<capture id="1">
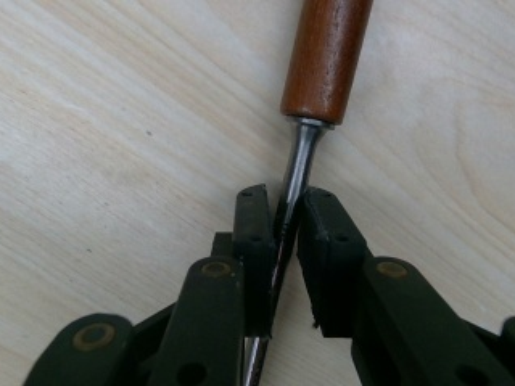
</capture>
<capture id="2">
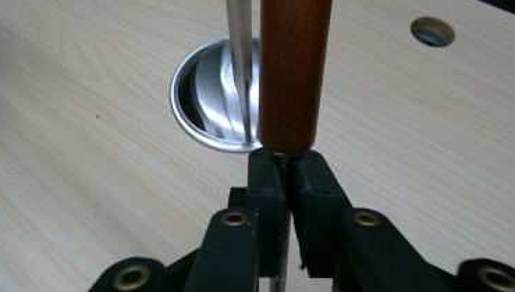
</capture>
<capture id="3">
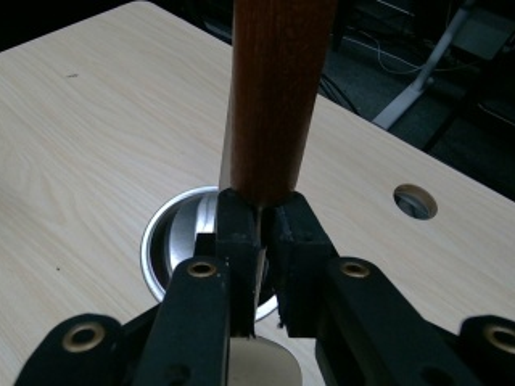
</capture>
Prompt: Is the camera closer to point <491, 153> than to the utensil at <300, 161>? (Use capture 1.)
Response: No

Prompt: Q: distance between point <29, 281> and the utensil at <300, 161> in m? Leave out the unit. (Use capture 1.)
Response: 0.099

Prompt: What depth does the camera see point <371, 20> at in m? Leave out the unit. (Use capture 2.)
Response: 0.355

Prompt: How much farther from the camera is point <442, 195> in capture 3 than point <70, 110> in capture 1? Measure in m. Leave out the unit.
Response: 0.314

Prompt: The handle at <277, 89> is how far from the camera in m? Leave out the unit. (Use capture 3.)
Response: 0.076

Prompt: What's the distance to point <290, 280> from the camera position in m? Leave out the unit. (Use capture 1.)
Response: 0.107

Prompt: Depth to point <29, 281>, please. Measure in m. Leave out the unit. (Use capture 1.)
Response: 0.115

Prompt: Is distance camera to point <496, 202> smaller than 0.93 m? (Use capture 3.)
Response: Yes

